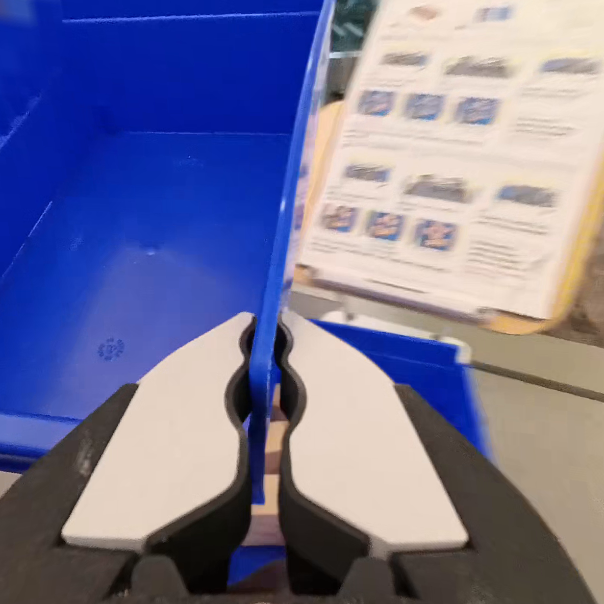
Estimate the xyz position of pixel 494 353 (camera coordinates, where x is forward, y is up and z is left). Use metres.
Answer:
(0.650, -0.085, -0.289)

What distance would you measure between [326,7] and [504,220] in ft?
1.05

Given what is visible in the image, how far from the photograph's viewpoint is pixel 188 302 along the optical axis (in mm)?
237

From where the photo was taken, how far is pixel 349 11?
4.91 metres

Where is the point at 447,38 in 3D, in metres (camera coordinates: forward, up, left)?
(0.547, 0.306, -0.168)

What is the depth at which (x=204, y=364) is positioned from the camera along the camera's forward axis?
98 millimetres

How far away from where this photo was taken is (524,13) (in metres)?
0.54

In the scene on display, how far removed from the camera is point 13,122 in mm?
265

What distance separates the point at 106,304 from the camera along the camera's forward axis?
0.24 metres

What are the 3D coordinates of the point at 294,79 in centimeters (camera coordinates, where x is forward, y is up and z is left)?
(30.5, 15.0, 0.8)

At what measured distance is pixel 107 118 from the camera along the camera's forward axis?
0.33 metres

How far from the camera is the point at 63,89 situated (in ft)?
0.99

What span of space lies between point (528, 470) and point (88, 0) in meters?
0.54

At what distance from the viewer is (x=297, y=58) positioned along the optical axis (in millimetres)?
296

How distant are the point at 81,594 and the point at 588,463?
1.748 ft
